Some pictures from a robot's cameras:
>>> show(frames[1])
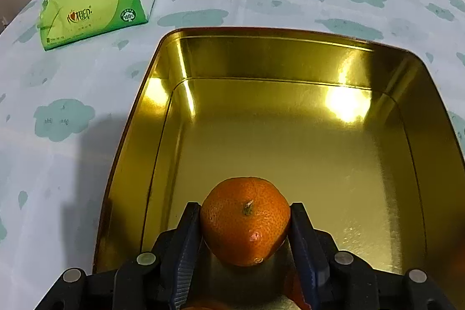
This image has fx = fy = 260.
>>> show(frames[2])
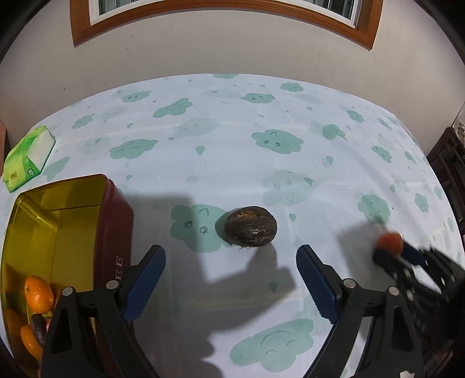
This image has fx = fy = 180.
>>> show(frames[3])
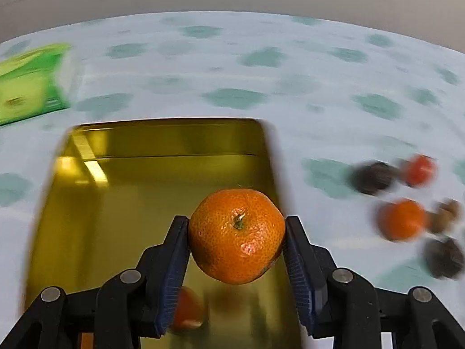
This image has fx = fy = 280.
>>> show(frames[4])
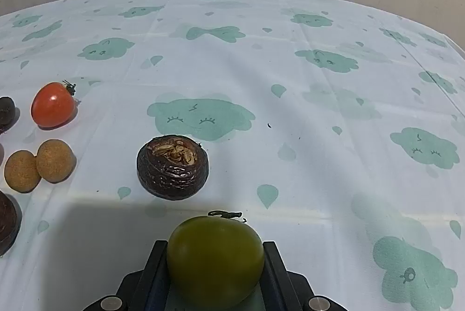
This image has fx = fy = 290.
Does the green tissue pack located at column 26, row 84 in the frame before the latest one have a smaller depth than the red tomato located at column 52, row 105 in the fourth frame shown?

No.

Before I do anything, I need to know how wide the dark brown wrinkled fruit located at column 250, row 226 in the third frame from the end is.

Approx. 4.1cm.

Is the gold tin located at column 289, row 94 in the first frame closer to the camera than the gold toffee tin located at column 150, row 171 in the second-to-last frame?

Yes.

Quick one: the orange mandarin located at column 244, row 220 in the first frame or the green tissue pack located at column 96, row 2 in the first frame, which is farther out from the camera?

The green tissue pack.

